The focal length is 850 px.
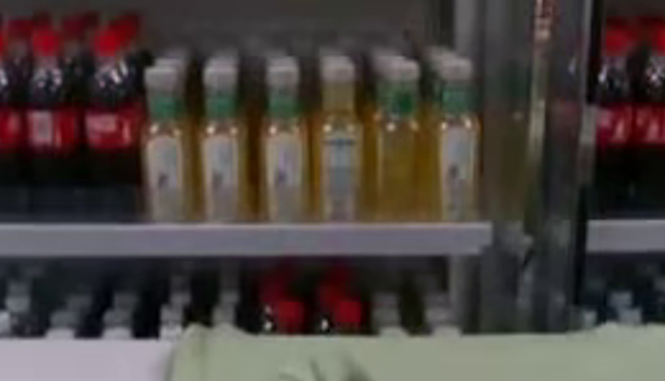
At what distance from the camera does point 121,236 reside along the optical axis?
102.6 centimetres

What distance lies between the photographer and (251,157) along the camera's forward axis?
1.07 meters

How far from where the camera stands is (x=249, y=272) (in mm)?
1245

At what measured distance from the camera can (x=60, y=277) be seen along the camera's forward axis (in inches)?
49.35

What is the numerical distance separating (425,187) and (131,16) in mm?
496

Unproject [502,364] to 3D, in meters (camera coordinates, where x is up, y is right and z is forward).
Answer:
(-0.098, 0.094, 0.478)

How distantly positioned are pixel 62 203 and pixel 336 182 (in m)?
0.35

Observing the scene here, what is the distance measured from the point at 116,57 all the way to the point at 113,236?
0.22m

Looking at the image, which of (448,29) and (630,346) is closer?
(630,346)

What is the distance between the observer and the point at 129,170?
3.438ft

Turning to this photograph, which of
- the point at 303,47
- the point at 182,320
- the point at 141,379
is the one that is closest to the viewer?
the point at 141,379

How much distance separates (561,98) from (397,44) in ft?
1.32

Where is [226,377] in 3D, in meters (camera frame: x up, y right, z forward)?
(-0.100, -0.058, 0.449)

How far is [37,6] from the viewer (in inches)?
51.21

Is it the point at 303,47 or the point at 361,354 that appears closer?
the point at 361,354

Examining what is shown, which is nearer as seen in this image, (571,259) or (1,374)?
(1,374)

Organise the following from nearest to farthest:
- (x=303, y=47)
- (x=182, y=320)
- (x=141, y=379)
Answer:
1. (x=141, y=379)
2. (x=182, y=320)
3. (x=303, y=47)

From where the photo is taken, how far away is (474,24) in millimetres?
1331

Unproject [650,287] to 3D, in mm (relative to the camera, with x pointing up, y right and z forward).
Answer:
(-142, 462, 1257)

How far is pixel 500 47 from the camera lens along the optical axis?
1035mm

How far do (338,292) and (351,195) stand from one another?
0.495 ft

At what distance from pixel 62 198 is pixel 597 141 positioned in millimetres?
670

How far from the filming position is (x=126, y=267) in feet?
4.26
